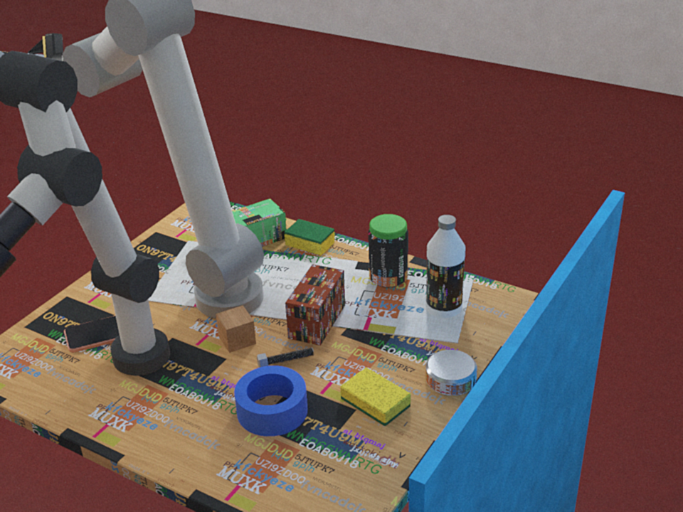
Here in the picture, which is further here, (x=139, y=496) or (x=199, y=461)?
(x=139, y=496)

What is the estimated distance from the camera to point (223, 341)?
1685 millimetres

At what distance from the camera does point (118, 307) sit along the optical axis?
5.141ft

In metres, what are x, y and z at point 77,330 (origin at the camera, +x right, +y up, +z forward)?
(-0.482, -0.136, 1.721)

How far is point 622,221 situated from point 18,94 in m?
2.67

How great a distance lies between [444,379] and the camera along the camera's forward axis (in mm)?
1539

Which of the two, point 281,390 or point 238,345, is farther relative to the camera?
point 238,345

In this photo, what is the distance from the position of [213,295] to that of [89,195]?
0.48 m

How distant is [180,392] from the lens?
1.58m

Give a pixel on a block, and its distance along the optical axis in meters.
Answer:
[235, 328], 1.646 meters

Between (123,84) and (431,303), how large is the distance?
3.33 metres

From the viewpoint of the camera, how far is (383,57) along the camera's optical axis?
4.85 m

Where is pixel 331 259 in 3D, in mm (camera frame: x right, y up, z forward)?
(-21, -6, 1897)

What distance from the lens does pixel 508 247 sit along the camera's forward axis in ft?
11.02

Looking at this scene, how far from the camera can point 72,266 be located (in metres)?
3.35

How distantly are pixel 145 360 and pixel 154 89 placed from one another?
0.46 m

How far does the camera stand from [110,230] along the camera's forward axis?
1456mm

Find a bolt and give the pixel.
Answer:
(283, 357)

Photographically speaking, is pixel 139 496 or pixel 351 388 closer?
pixel 351 388
